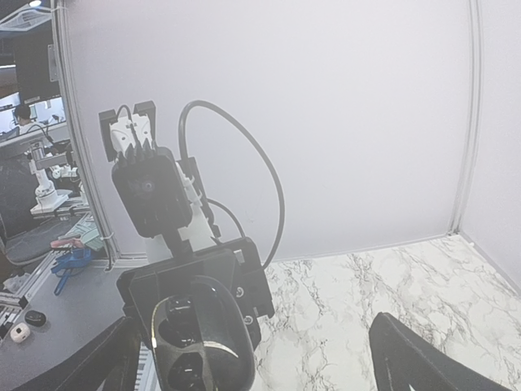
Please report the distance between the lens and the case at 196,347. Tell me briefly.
The camera is 0.095 m from the case at 196,347.
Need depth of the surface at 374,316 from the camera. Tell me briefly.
0.475 m, roughly.
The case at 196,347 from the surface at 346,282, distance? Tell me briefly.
Around 0.545 m, point to point.
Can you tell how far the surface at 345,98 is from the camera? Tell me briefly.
Depth: 0.586 m.
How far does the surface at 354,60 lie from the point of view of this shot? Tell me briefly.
Somewhere near 0.550 m.
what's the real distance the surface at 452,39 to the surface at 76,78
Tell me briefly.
My estimate is 0.939 m.
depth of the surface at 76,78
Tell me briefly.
0.543 m, roughly.
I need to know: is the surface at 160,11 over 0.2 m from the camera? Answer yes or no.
Yes
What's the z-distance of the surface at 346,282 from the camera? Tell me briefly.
Roughly 0.572 m from the viewpoint.
